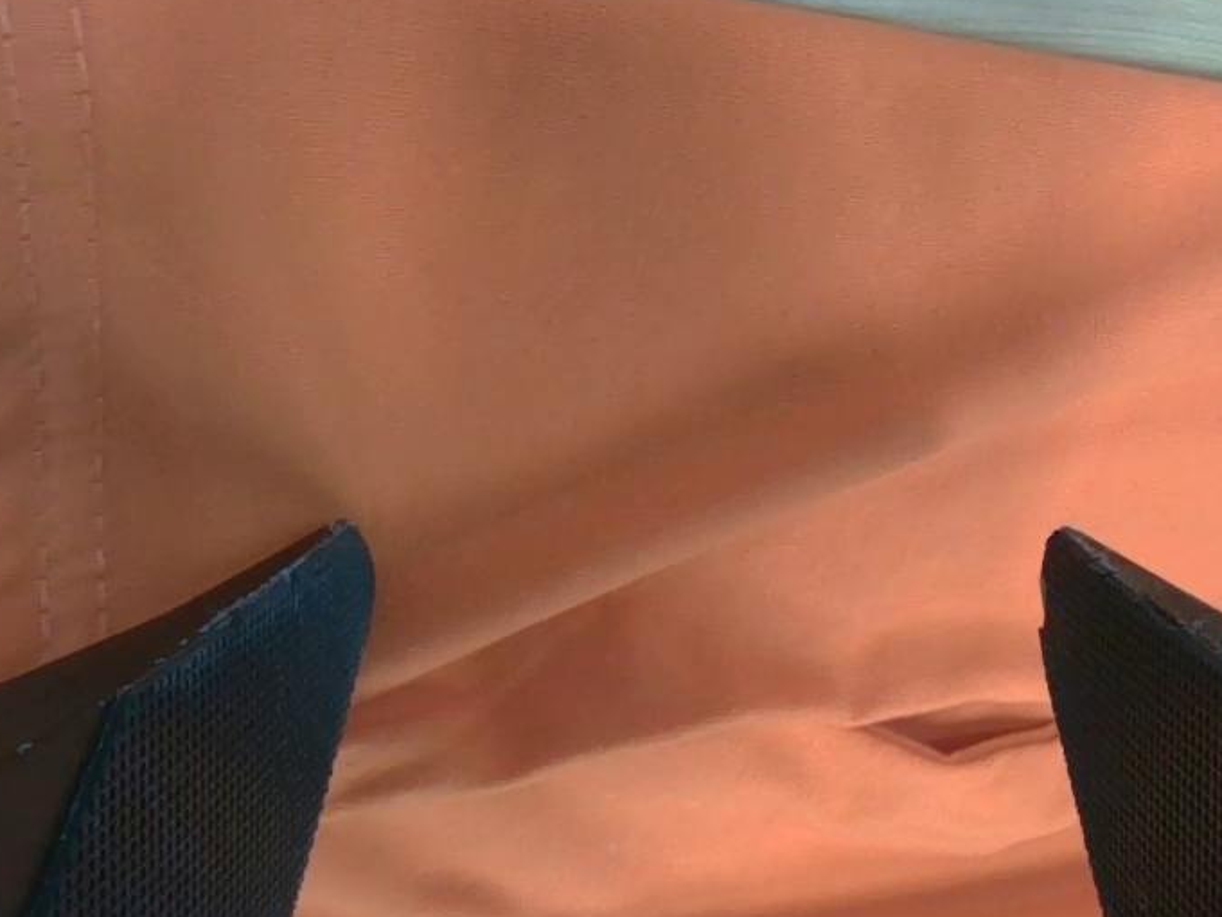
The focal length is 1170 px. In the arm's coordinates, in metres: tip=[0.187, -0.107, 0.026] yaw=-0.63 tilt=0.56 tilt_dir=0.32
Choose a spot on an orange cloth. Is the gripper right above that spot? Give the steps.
Orange cloth: pixel (703, 299)
Going straight down, the gripper lands at: (660, 491)
Offset right in the image: about 0.006 m
Offset up in the image: about 0.027 m
Image right, in the arm's axes = (cos(yaw), sin(yaw)) = (cos(-0.63), sin(-0.63)) = (0.808, -0.589)
Image up, in the arm's axes = (-sin(yaw), cos(yaw)) = (0.589, 0.808)
Move = offset right * image right + offset up * image up = 0.006 * (0.808, -0.589) + 0.027 * (0.589, 0.808) = (0.021, 0.018) m
Goal = tip + move = (0.187, -0.107) + (0.021, 0.018) = (0.208, -0.089) m
Length of the move = sqrt(0.021^2 + 0.018^2) = 0.028 m
Lined up (within 0.02 m)? 0.028 >= 0.02, so no
